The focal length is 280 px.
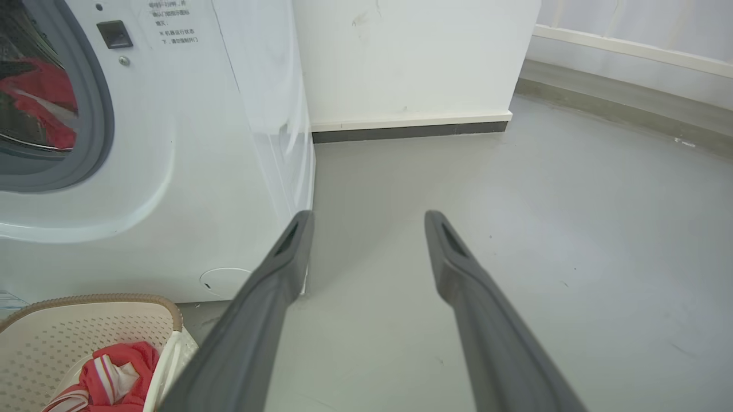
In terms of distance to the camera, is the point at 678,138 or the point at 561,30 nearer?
the point at 678,138

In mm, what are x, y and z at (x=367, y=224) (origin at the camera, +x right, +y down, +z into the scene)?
(6, 54, 721)

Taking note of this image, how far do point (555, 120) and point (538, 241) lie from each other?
670 millimetres

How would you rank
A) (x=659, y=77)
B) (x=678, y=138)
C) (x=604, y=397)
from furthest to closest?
(x=659, y=77) → (x=678, y=138) → (x=604, y=397)

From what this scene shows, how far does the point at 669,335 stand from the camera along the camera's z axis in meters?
0.500

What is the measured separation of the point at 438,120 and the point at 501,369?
0.971 m

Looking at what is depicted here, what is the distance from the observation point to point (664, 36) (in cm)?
106.6

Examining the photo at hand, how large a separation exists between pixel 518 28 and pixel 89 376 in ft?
3.967

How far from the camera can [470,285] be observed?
0.265 feet

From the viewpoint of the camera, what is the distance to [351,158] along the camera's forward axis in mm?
932

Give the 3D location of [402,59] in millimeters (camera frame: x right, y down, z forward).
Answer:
(111, -424, 823)

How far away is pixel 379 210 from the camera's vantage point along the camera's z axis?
757mm

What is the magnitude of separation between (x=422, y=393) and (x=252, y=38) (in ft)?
1.853

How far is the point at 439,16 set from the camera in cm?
75.0

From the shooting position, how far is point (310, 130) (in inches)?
34.46

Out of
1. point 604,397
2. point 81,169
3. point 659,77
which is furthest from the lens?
point 659,77

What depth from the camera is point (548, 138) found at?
3.242 ft

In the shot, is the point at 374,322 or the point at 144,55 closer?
the point at 144,55

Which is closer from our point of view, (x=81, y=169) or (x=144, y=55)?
(x=144, y=55)

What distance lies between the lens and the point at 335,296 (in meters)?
0.578

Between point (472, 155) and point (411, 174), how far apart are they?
23.2 centimetres

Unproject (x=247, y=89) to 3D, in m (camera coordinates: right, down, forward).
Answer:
(-0.124, -0.119, 0.292)

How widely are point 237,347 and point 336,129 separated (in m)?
0.952
